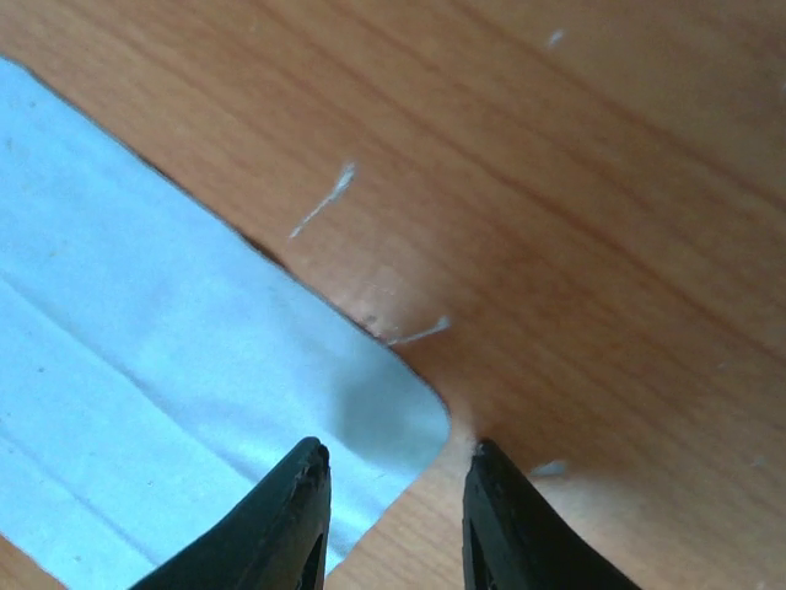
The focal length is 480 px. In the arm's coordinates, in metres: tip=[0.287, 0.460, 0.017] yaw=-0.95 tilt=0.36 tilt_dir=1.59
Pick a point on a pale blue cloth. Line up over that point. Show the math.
Pale blue cloth: pixel (167, 361)
Spot straight below the gripper: (406, 444)
Error right in the picture ≈ -0.057 m
Error up in the picture ≈ 0.013 m
Picture right, in the arm's axes = (cos(yaw), sin(yaw)) = (cos(-0.95), sin(-0.95)) = (0.582, -0.813)
Picture up, in the arm's axes = (-sin(yaw), cos(yaw)) = (0.813, 0.582)
Move = error right × picture right + error up × picture up = -0.057 × (0.582, -0.813) + 0.013 × (0.813, 0.582) = (-0.023, 0.054) m
Goal = tip + move = (0.287, 0.460) + (-0.023, 0.054) = (0.264, 0.514) m
Length of the move = √((-0.023)² + 0.054²) = 0.059 m
Lined up before the move (within 0.02 m)? 0.059 ≥ 0.02, so no
